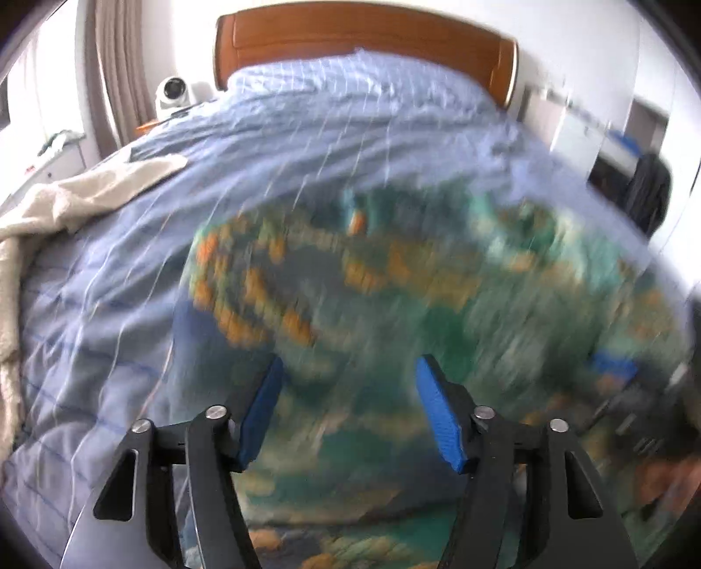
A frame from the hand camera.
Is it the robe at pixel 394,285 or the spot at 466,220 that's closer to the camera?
The robe at pixel 394,285 is nearer.
